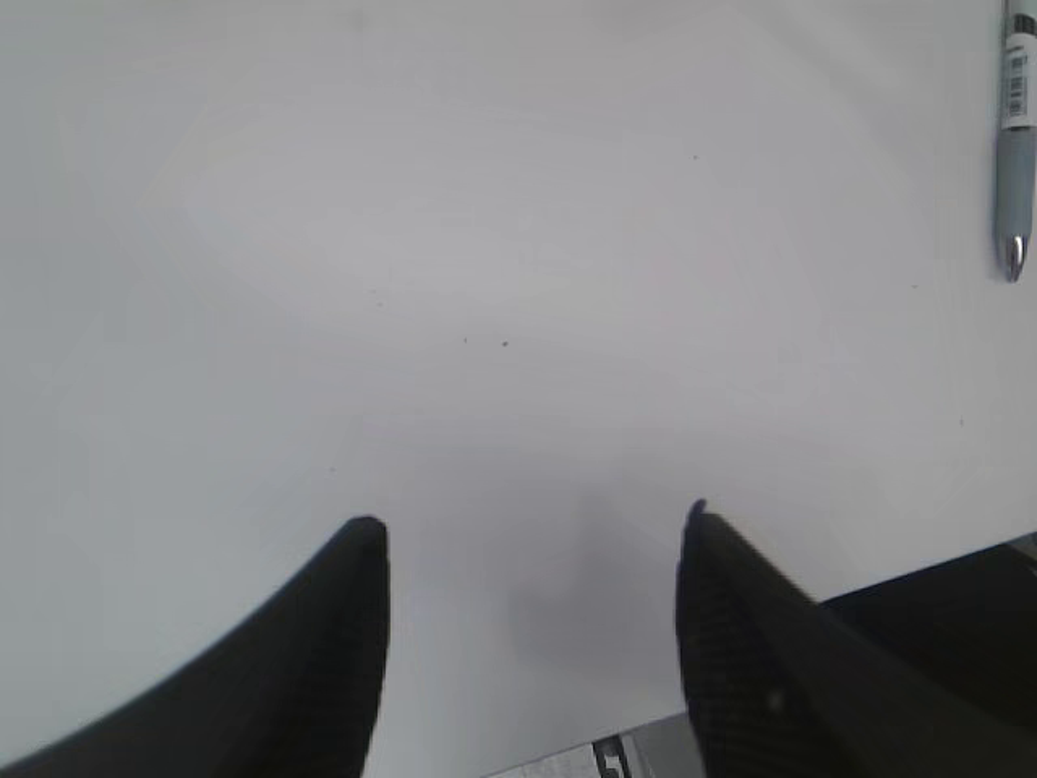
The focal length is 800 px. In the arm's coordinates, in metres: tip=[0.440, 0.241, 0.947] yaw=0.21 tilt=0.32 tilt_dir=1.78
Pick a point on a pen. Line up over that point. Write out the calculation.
Pen: pixel (1016, 141)
Going straight down, the gripper lands at: (525, 422)
Offset right in the image ≈ 0.177 m
Offset up in the image ≈ 0.106 m
Image right, in the arm's axes = (cos(yaw), sin(yaw)) = (cos(0.21), sin(0.21)) = (0.978, 0.208)
Image up, in the arm's axes = (-sin(yaw), cos(yaw)) = (-0.208, 0.978)
Move = offset right · image right + offset up · image up = 0.177 · (0.978, 0.208) + 0.106 · (-0.208, 0.978) = (0.151, 0.140) m
Goal = tip + move = (0.440, 0.241) + (0.151, 0.140) = (0.591, 0.381) m
Length of the move = √(0.151² + 0.140²) = 0.206 m
Lined up before moving (within 0.02 m)? 0.206 ≥ 0.02, so no
